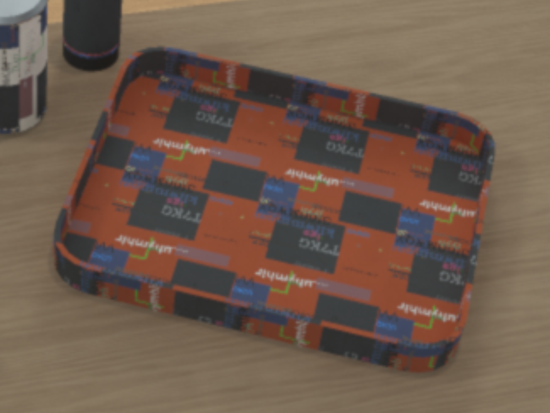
Q: Quick one: depth of point (180, 295) in mm?
A: It's roughly 1123 mm from the lens.
Q: Tell me how far it is between point (459, 163) and point (474, 298). Use mm.
A: Close to 136 mm.
Q: How far is point (131, 185) away from point (180, 295) in mm?
A: Close to 130 mm.
Q: Calculate the distance from point (435, 297) to point (403, 129). Use mm.
A: Around 174 mm, point to point.
Q: What is the depth value of point (131, 185) in mm?
A: Its depth is about 1217 mm.
Q: Is point (459, 163) more than 600 mm from where the picture was taken?
A: Yes.
